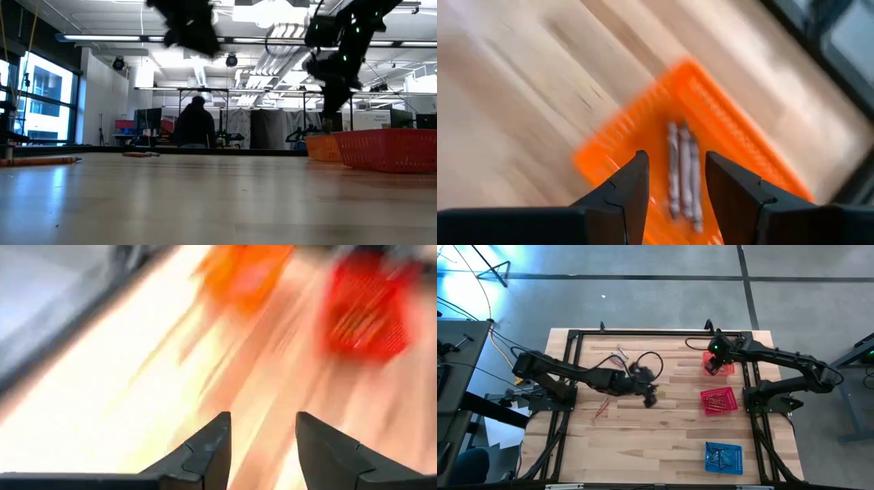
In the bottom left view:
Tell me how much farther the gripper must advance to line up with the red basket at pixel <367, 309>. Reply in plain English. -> The fingertips would come level with the red basket at pixel <367, 309> after a forward move of 32.5cm.
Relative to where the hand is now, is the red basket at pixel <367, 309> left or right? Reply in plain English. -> With respect to the fingers, the red basket at pixel <367, 309> is located on the right.
